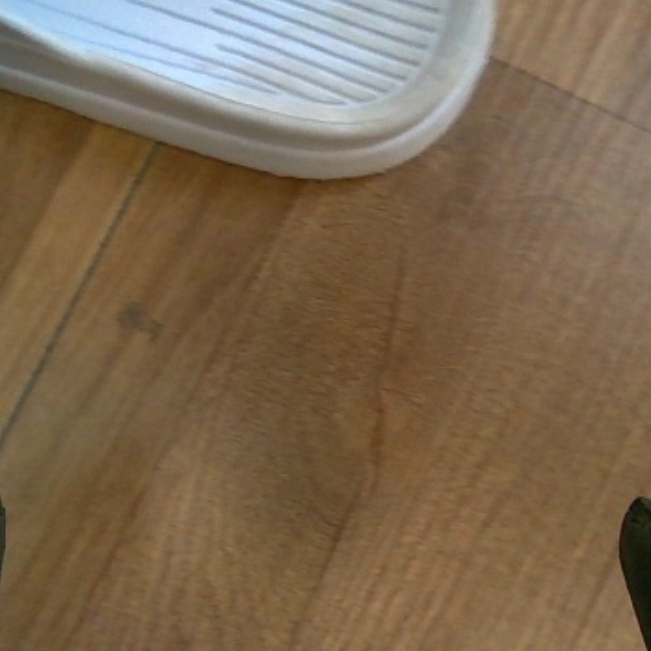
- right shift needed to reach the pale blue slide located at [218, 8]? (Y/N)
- N
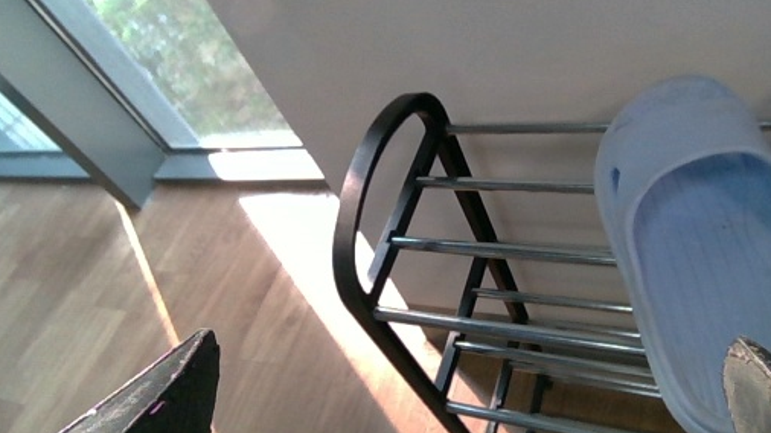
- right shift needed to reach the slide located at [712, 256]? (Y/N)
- Y
